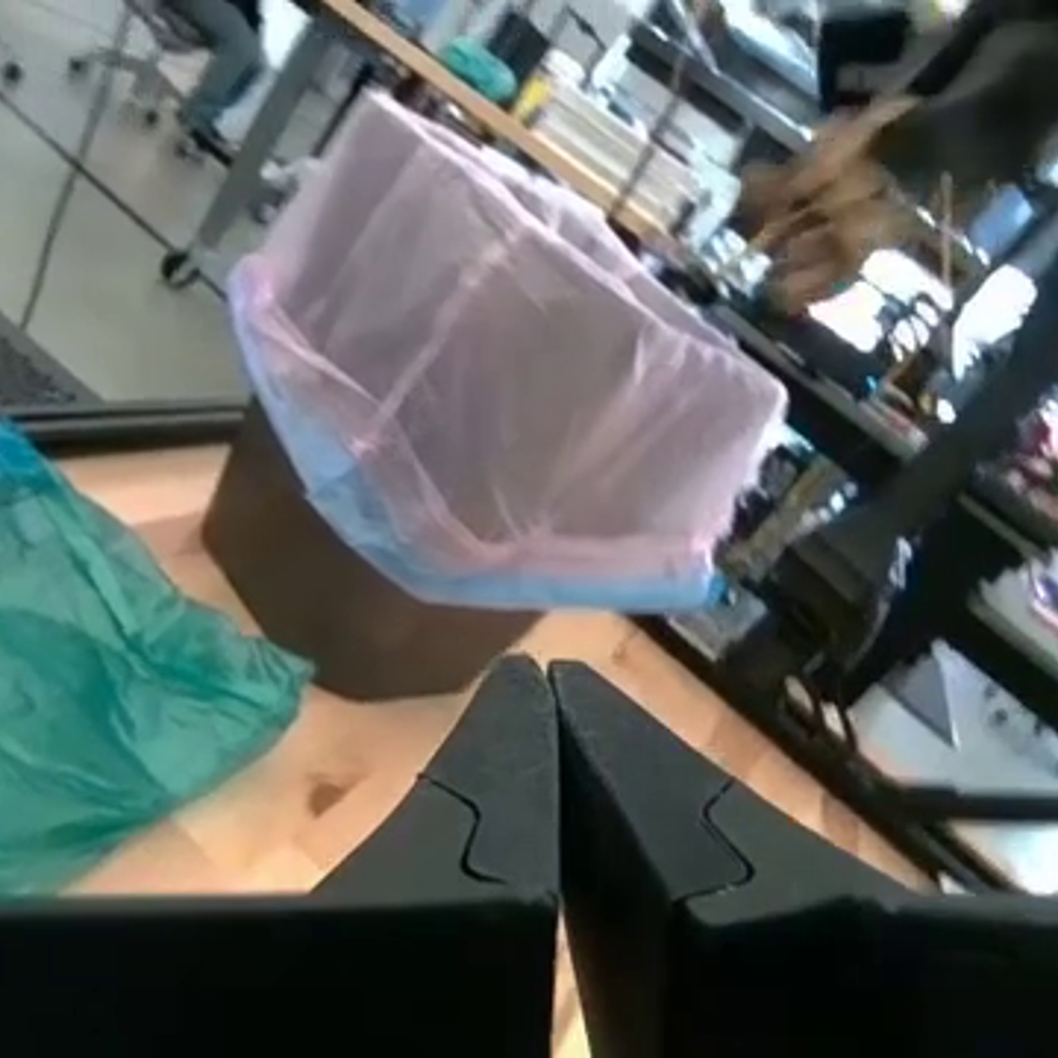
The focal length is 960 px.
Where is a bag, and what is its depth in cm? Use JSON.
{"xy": [489, 398], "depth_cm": 38.2}
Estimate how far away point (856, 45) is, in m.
0.45
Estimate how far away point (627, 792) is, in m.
0.07
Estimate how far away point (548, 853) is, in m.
0.06
